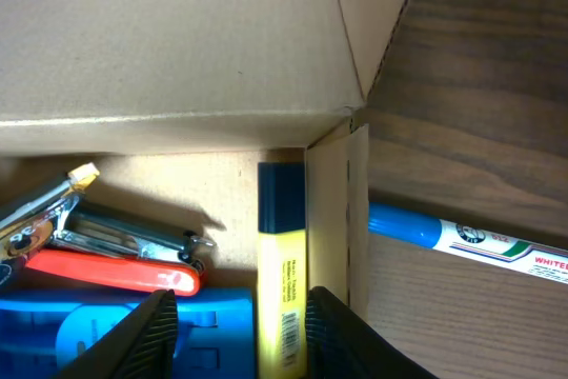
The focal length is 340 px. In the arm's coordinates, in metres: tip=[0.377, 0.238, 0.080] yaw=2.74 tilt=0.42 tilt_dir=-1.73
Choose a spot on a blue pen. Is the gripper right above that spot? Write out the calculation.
Blue pen: at (542, 261)
Going straight down, the gripper lands at: (255, 255)
Error right in the picture ≈ 0.132 m
Error up in the picture ≈ -0.001 m
Picture right, in the arm's axes = (cos(yaw), sin(yaw)) = (cos(2.74), sin(2.74)) = (-0.920, 0.391)
Picture up, in the arm's axes = (-sin(yaw), cos(yaw)) = (-0.391, -0.920)
Move = error right × picture right + error up × picture up = 0.132 × (-0.920, 0.391) + (-0.001) × (-0.391, -0.920) = (-0.121, 0.053) m
New position = tip + move = (0.377, 0.238) + (-0.121, 0.053) = (0.256, 0.291) m
Distance to move = √((-0.121)² + 0.053²) = 0.132 m
Lined up (within 0.02 m)? 0.132 ≥ 0.02, so no
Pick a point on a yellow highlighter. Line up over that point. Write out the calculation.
Yellow highlighter: at (282, 284)
Going straight down, the gripper lands at: (255, 255)
Error right in the picture ≈ 0.013 m
Error up in the picture ≈ -0.014 m
Picture right, in the arm's axes = (cos(yaw), sin(yaw)) = (cos(2.74), sin(2.74)) = (-0.920, 0.391)
Picture up, in the arm's axes = (-sin(yaw), cos(yaw)) = (-0.391, -0.920)
Move = error right × picture right + error up × picture up = 0.013 × (-0.920, 0.391) + (-0.014) × (-0.391, -0.920) = (-0.006, 0.018) m
New position = tip + move = (0.377, 0.238) + (-0.006, 0.018) = (0.371, 0.256) m
Distance to move = √((-0.006)² + 0.018²) = 0.019 m
Lined up before the move (within 0.02 m)? 0.019 < 0.02, so yes
